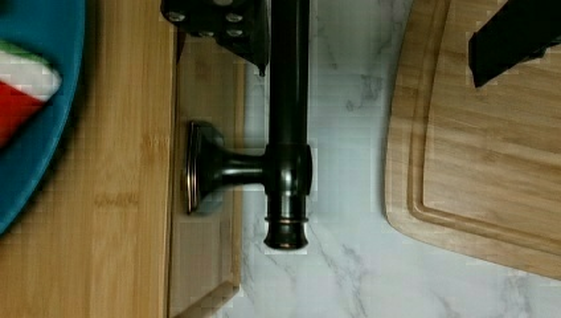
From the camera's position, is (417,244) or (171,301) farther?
(417,244)

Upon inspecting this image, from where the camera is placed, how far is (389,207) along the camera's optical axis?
28.2 cm

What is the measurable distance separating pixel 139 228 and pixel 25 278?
0.215 feet

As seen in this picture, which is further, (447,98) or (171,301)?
(447,98)

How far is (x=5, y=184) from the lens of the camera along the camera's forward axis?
18.4 centimetres

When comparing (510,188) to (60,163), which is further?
(510,188)

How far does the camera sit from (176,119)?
0.198m

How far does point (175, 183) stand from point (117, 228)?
0.033 metres

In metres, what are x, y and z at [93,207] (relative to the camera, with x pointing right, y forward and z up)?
(-0.092, 0.195, -0.025)

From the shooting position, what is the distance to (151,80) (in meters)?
0.193

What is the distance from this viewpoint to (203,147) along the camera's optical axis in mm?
217

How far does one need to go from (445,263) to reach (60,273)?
240mm

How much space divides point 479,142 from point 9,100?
26.5cm

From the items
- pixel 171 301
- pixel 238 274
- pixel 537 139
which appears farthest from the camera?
pixel 238 274

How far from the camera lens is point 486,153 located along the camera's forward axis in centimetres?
27.3

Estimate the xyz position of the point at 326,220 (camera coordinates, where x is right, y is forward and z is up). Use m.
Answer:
(0.030, 0.306, -0.049)

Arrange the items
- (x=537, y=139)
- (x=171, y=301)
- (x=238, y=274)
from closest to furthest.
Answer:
(x=171, y=301) → (x=537, y=139) → (x=238, y=274)

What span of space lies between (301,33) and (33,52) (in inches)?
5.28

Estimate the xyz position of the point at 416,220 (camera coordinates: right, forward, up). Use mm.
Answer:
(88, 279, -45)

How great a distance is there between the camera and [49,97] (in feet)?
0.582

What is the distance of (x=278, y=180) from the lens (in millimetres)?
218

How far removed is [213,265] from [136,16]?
14.8cm

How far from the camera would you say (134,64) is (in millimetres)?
194
